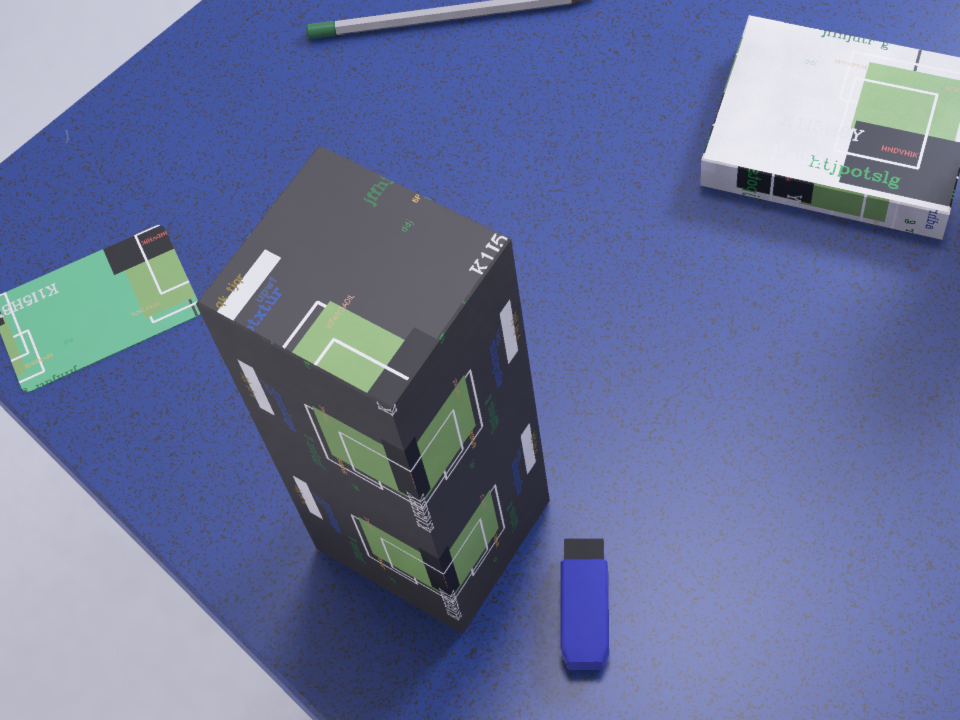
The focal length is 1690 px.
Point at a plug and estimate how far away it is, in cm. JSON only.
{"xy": [584, 604], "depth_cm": 66.0}
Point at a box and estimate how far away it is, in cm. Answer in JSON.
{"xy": [839, 127], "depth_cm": 74.3}
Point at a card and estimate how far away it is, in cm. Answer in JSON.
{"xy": [95, 308], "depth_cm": 76.1}
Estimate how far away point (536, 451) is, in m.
0.646
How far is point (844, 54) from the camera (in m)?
0.761
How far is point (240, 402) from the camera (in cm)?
73.3
